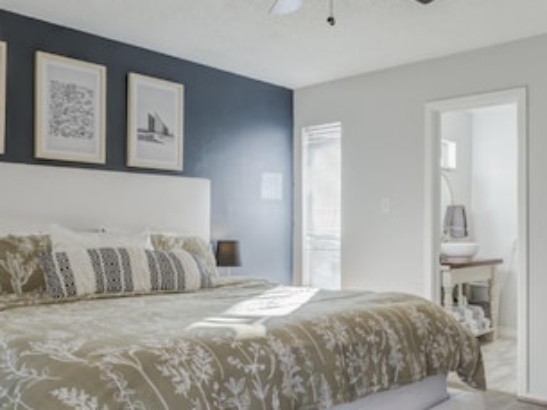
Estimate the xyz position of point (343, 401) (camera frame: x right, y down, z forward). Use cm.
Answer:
(25, 71, 196)

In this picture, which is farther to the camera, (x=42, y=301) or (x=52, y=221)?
(x=52, y=221)

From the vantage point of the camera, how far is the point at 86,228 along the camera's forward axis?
370cm

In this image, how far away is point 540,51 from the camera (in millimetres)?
3811

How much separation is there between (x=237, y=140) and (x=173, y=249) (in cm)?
163

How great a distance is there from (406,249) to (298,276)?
1.20 meters

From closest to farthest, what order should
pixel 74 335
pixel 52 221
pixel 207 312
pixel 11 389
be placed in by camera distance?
1. pixel 11 389
2. pixel 74 335
3. pixel 207 312
4. pixel 52 221

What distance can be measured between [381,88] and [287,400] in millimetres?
3539

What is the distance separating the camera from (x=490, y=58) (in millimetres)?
4077

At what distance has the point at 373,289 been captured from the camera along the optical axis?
473 centimetres

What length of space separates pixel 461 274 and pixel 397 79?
1816mm

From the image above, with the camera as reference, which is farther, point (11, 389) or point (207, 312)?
point (207, 312)

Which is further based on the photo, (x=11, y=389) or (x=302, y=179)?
(x=302, y=179)

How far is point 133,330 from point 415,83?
3420mm

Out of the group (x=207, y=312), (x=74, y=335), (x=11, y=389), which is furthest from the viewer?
(x=207, y=312)

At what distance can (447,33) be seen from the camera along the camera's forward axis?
12.5ft

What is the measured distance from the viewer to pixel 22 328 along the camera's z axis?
194cm

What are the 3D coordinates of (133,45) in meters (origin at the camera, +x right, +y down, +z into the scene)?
(-1.03, -1.17, 4.18)

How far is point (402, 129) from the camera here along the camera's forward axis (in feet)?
15.1

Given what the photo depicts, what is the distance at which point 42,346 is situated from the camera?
1652 millimetres

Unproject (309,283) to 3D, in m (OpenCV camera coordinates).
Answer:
(0.35, 0.76, 5.32)

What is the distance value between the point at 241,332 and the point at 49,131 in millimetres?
2452

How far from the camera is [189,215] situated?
4290 mm
